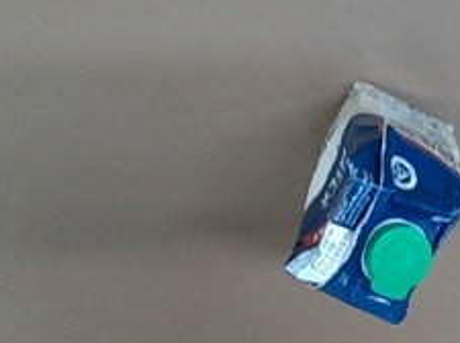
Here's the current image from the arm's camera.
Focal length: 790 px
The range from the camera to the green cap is 372 mm.
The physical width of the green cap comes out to 32 mm.
